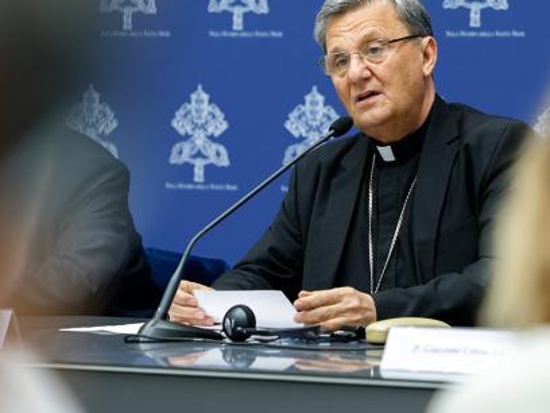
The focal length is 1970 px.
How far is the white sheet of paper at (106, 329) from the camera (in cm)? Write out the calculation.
Edge pixels: (59, 331), (142, 325)
Actual span ≈ 18.6 cm
Span in pixels = sqrt((142 - 59)^2 + (331 - 325)^2) = 83 px
Depth = focal length * actual span / span in pixels = 1970 * 18.6 / 83 = 441.5 cm
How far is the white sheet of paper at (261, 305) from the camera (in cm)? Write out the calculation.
Edge pixels: (200, 307), (295, 308)
Actual span ≈ 21.0 cm
Span in pixels = sqrt((295 - 200)^2 + (308 - 307)^2) = 95 px
Depth = focal length * actual span / span in pixels = 1970 * 21.0 / 95 = 435.5 cm
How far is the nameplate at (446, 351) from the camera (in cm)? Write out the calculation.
Edge pixels: (384, 346), (508, 349)
Actual span ≈ 20.0 cm
Span in pixels = sqrt((508 - 384)^2 + (349 - 346)^2) = 124 px
Depth = focal length * actual span / span in pixels = 1970 * 20.0 / 124 = 317.7 cm
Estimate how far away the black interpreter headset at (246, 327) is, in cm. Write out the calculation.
Edge pixels: (221, 328), (320, 328)
Actual span ≈ 20.2 cm
Span in pixels = 320 - 221 = 99 px
Depth = focal length * actual span / span in pixels = 1970 * 20.2 / 99 = 402.0 cm
